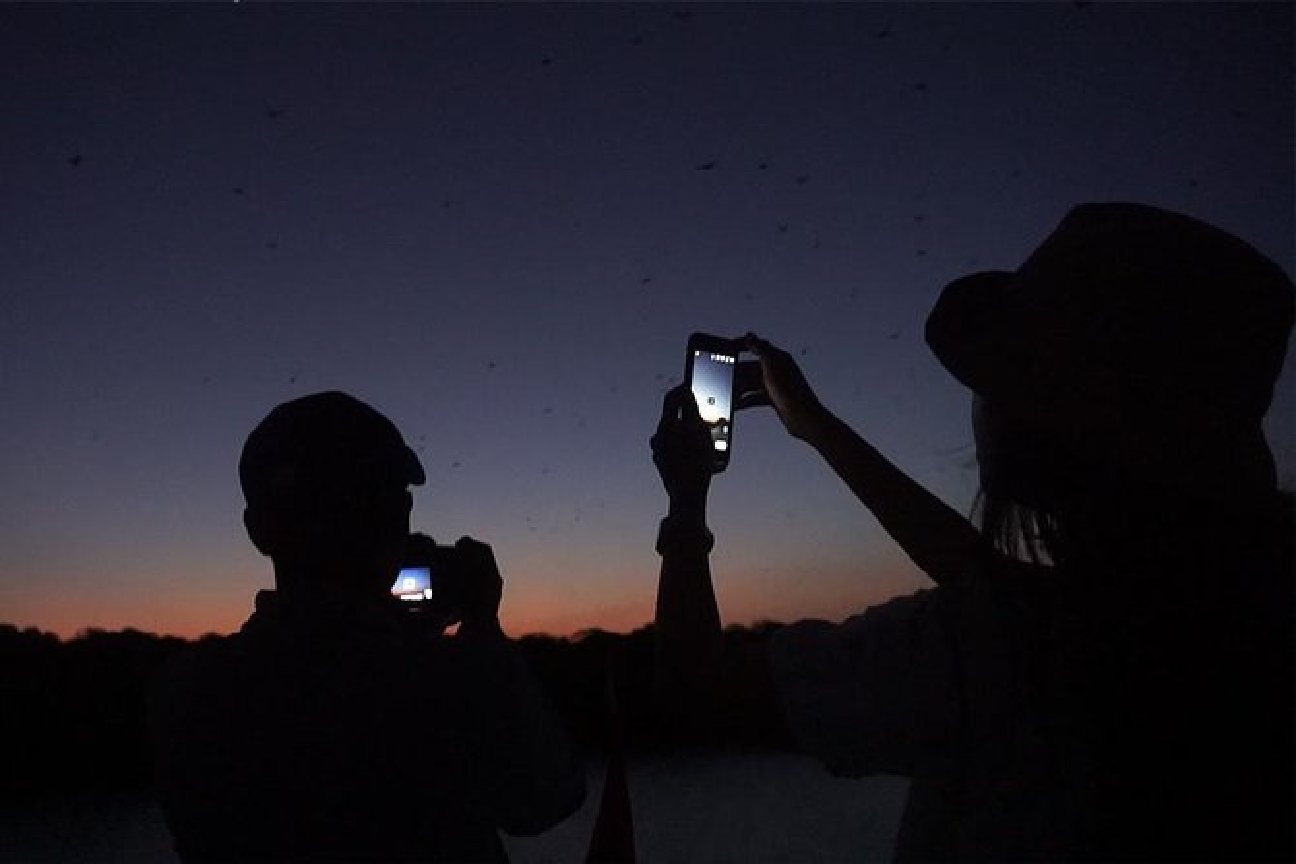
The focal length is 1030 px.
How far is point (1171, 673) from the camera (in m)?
0.835
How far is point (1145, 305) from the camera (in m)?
0.894
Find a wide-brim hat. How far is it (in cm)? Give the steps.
Pixel: (1132, 343)
Opposite edges: (942, 297), (1275, 378)
Size in pixels = sqrt((1275 - 942)^2 + (378 - 297)^2) = 343 px
Physical size ≈ 30.0 cm
Depth = focal length * physical size / size in pixels = 1030 * 30.0 / 343 = 90.1 cm
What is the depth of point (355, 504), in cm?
124.2
